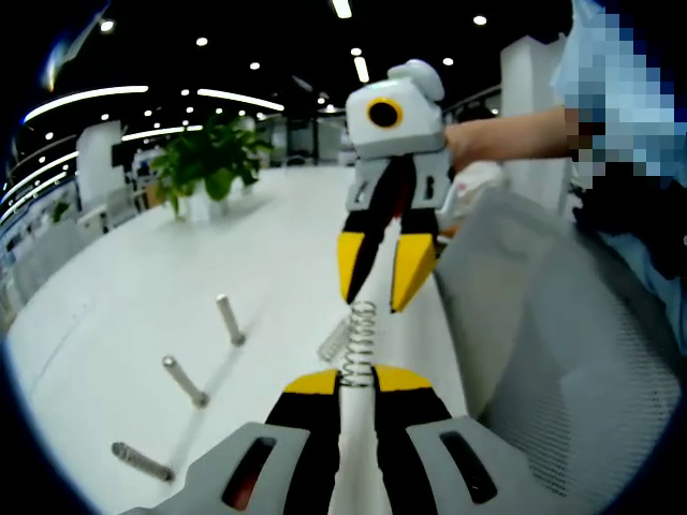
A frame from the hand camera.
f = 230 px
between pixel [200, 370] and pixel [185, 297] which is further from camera pixel [185, 297]
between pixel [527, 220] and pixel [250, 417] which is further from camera pixel [527, 220]
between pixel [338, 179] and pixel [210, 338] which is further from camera pixel [338, 179]
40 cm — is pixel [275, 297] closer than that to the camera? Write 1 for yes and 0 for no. 1
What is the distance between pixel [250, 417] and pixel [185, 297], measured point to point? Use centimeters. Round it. 21
